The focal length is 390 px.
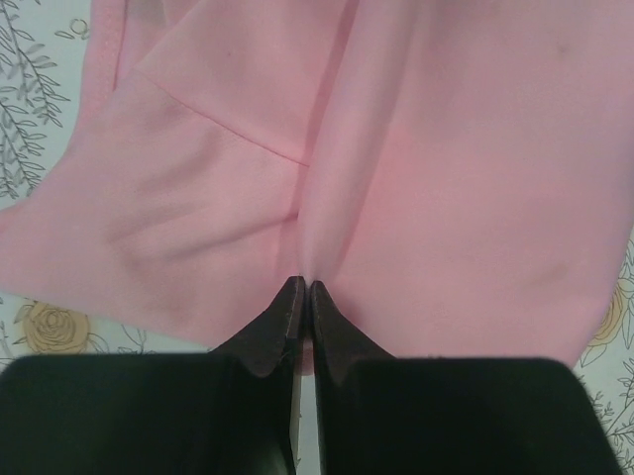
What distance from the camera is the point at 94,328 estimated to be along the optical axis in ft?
0.531

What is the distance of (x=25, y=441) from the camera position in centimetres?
2.9

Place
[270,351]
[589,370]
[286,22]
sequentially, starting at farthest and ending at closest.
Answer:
[589,370]
[286,22]
[270,351]

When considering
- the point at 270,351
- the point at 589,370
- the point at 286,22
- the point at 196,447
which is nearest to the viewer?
the point at 196,447

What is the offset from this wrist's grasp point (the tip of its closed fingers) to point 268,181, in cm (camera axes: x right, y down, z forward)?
(-1.5, -4.2, 0.6)

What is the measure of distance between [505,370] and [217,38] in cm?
15.4

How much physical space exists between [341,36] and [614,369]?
200 mm

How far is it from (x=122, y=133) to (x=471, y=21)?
0.471ft

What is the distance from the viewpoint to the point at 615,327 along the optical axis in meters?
0.184

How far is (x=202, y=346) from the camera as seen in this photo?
16.4 centimetres

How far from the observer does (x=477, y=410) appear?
0.101 feet

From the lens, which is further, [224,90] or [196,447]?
[224,90]

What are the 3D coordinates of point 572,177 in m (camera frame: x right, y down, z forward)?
(0.109, -0.026, 0.159)

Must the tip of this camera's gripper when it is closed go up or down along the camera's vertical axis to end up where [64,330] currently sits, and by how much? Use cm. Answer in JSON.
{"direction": "down", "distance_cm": 1.9}

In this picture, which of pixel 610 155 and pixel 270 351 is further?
pixel 610 155

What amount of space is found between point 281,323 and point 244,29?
115 mm

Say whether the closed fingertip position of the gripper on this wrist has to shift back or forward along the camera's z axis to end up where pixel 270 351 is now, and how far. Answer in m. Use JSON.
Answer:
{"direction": "back", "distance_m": 0.070}

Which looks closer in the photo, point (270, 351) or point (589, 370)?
point (270, 351)

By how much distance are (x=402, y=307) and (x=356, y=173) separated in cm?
5.9

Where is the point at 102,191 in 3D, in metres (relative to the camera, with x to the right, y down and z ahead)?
(-0.081, -0.019, 0.151)

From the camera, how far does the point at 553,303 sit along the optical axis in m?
0.164

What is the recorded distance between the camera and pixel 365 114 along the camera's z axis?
14.7cm

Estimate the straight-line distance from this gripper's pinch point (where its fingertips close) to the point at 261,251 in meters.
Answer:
0.026

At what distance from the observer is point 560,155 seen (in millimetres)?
158

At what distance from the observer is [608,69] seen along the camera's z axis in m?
0.155

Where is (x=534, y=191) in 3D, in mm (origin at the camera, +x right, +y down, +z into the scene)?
(93, -20, 159)

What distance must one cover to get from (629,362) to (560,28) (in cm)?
15.8
